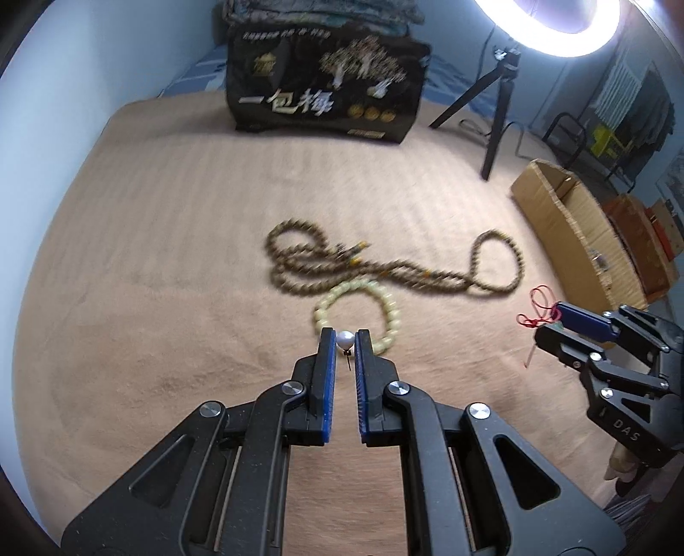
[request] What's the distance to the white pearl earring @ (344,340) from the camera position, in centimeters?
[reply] It's about 11.9 centimeters away.
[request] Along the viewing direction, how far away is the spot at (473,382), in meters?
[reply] Somewhere near 0.172 meters.
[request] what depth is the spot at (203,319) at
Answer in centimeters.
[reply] It's roughly 16.6 centimeters from the lens.
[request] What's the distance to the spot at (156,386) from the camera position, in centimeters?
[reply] Approximately 13.4 centimeters.
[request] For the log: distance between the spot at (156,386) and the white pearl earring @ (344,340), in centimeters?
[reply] 13.8 centimeters or so.
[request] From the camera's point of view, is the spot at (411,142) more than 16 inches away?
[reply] No
